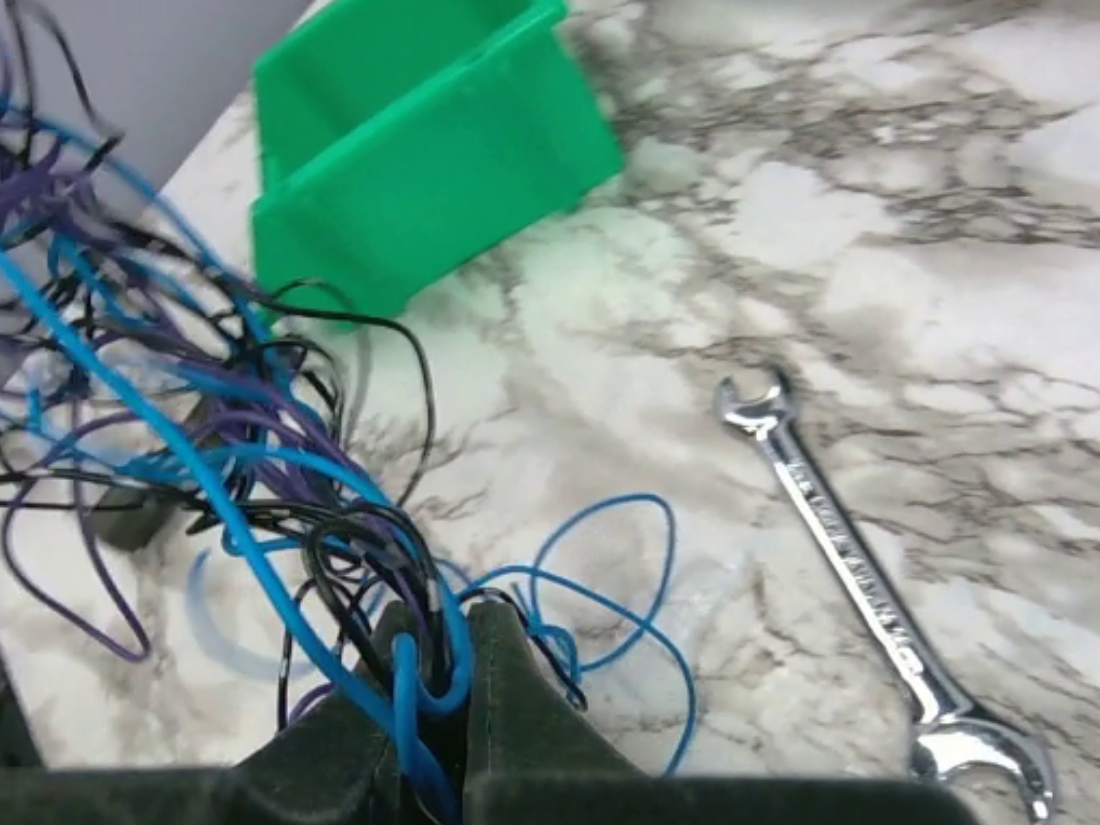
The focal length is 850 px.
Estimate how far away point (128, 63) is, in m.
0.59
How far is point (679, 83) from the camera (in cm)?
35.3
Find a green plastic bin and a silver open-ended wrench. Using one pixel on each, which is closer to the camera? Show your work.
Green plastic bin: at (424, 163), depth ~ 32.4 cm
Silver open-ended wrench: at (872, 612), depth ~ 22.0 cm
Compare the depths: 22.0 < 32.4
Answer: silver open-ended wrench
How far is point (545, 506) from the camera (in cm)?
29.5
